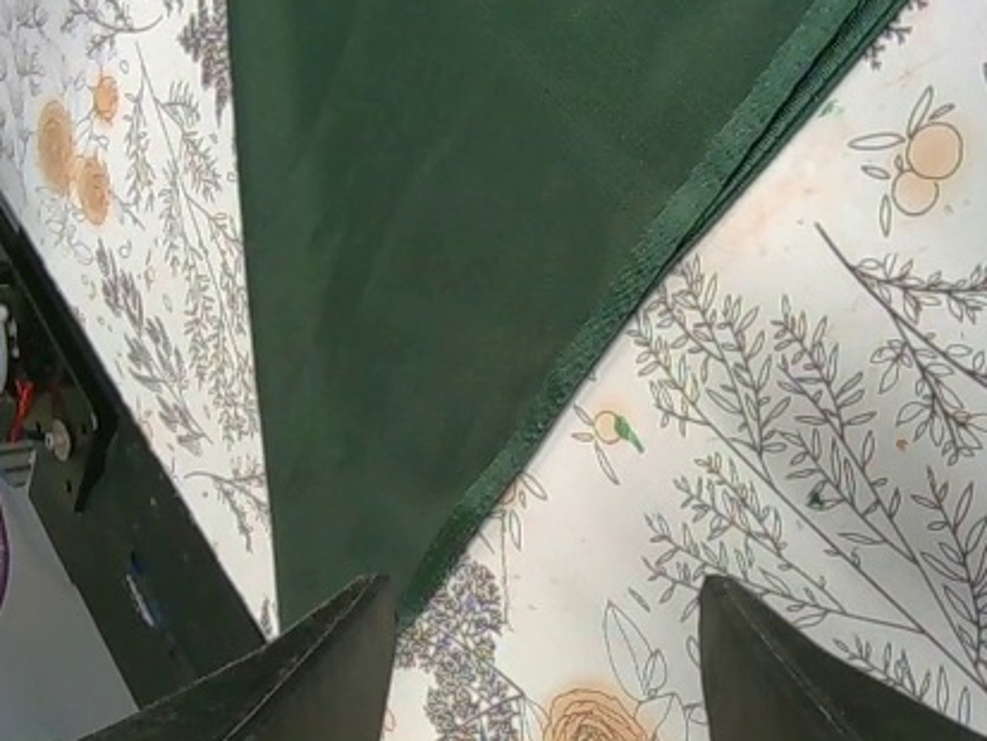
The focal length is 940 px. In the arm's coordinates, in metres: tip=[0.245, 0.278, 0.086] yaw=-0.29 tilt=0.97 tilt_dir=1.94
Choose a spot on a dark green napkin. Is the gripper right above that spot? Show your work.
Dark green napkin: pixel (507, 96)
Where the gripper would land: (771, 525)
Offset right in the picture ≈ -0.073 m
Offset up in the picture ≈ 0.098 m
Picture right, in the arm's axes = (cos(yaw), sin(yaw)) = (cos(-0.29), sin(-0.29)) = (0.958, -0.286)
Picture up, in the arm's axes = (-sin(yaw), cos(yaw)) = (0.286, 0.958)
Move = offset right · picture right + offset up · picture up = -0.073 · (0.958, -0.286) + 0.098 · (0.286, 0.958) = (-0.042, 0.115) m
New position = tip + move = (0.245, 0.278) + (-0.042, 0.115) = (0.203, 0.393) m
Length of the move = √((-0.042)² + 0.115²) = 0.122 m
Lined up (within 0.02 m)? 0.122 ≥ 0.02, so no
